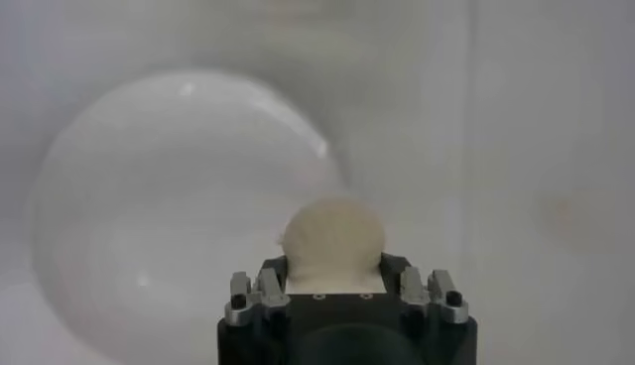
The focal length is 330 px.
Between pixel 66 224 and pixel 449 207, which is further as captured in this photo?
pixel 449 207

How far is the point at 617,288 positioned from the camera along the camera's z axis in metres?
0.563

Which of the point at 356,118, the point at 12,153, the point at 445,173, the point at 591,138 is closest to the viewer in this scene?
the point at 12,153

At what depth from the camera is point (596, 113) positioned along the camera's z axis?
21.01 inches

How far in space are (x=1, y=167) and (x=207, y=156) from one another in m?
0.182

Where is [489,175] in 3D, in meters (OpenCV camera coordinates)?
(0.252, -0.020, 0.482)

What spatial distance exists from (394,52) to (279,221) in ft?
0.899

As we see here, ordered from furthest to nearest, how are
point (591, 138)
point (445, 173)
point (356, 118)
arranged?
1. point (591, 138)
2. point (445, 173)
3. point (356, 118)

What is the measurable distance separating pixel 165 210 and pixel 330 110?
0.738 feet

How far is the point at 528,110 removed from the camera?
49.4cm

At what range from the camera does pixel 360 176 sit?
0.427 m

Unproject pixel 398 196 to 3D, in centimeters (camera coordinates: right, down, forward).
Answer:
(10.7, 1.1, 44.7)

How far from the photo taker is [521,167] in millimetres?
494

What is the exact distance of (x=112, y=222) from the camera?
1.070ft

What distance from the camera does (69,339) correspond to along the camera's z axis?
318mm

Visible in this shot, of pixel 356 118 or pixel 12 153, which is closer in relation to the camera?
pixel 12 153

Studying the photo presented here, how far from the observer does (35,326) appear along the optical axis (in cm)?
30.8

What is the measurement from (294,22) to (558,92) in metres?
0.422

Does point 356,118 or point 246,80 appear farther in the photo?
point 356,118

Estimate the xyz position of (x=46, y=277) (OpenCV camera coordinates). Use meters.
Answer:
(-0.259, 0.084, 0.306)

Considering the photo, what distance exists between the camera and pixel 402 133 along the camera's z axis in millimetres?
448

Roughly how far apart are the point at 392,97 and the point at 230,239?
277 millimetres

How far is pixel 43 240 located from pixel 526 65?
0.644m
